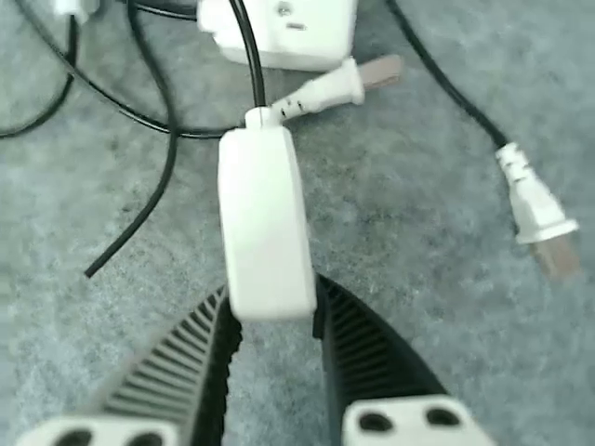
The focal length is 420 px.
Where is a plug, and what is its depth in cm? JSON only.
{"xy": [544, 225], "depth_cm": 14.9}
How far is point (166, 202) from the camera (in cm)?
17.1
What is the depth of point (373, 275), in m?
0.170
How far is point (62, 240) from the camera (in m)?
0.173
